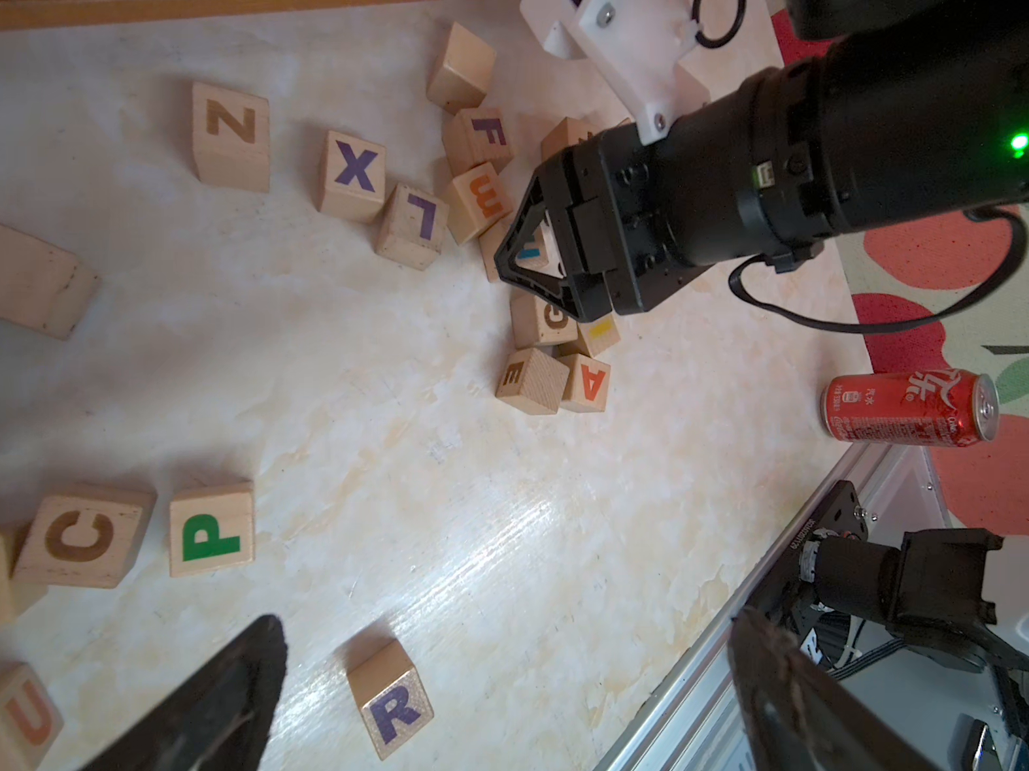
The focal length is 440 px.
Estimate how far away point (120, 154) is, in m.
0.197
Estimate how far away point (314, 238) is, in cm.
23.4
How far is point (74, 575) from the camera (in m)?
0.159
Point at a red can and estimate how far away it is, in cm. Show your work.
Position in the image: (928, 406)
Edge pixels: (910, 373), (910, 443)
Size in the image = 443 - 373 = 70 px
Real size ≈ 6.0 cm
Depth = focal length * real size / size in the image = 440 * 6.0 / 70 = 37.7 cm
